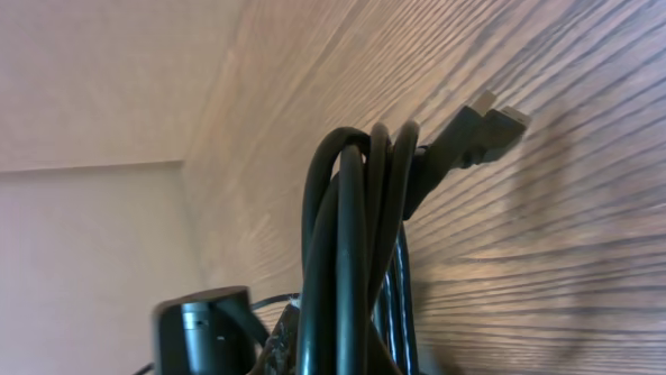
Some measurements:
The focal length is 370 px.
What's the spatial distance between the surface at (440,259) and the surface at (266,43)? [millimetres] 324 mm
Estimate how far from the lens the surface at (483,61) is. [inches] 8.1 in
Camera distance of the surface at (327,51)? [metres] 0.332 m
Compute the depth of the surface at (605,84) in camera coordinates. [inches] 6.3 in
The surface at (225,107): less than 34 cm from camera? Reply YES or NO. NO
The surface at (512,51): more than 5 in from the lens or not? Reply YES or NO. YES
